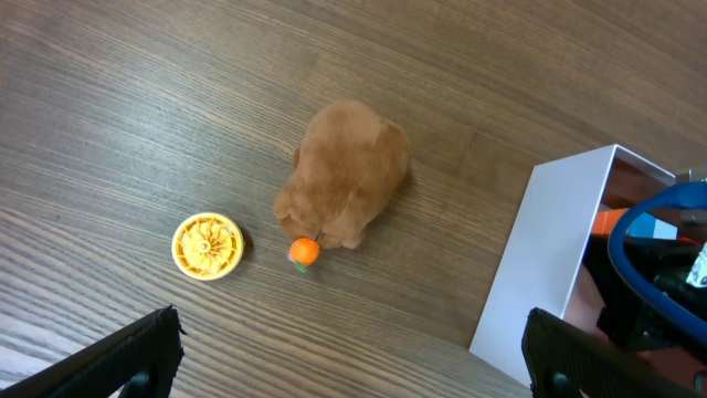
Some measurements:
The z-distance from the camera to the brown plush bear near <351, 154> is 231 mm.
